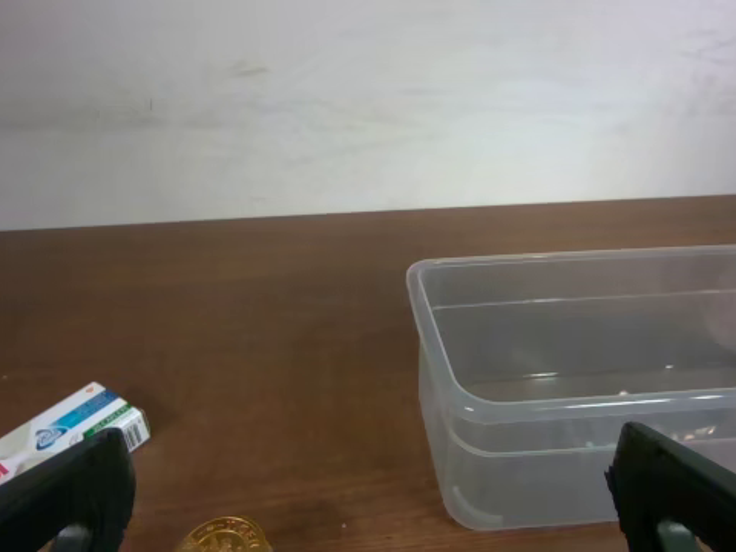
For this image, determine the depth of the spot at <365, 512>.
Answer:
27 centimeters
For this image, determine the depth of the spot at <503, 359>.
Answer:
35 centimeters
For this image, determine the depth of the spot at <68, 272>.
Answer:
50 centimeters
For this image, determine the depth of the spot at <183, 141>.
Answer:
56 centimeters
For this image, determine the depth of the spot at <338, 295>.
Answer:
46 centimeters
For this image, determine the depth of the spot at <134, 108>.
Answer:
54 centimeters
